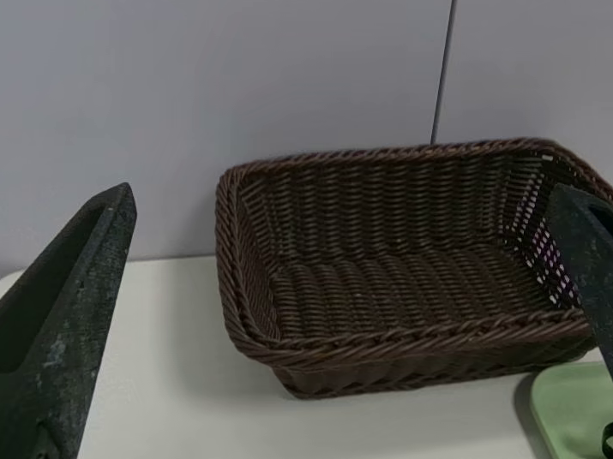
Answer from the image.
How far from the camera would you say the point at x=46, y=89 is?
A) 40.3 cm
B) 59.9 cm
A)
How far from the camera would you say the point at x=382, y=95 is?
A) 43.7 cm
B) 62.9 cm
A)
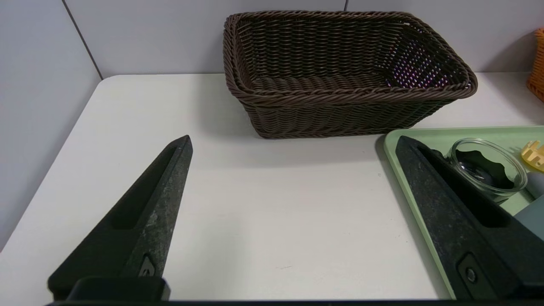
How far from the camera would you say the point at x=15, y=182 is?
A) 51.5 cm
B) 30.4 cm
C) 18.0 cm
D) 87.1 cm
B)
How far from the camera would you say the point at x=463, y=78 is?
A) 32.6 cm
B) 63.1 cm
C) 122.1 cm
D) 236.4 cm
A)
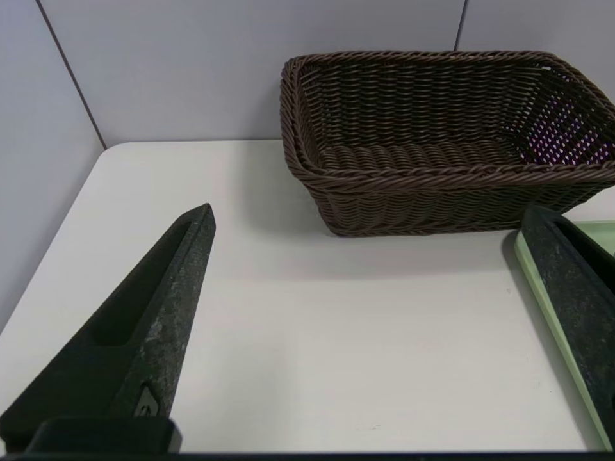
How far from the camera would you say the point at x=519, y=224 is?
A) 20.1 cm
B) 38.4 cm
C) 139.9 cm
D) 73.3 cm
B)
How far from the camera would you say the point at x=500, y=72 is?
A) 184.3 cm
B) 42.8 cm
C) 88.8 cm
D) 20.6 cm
B)
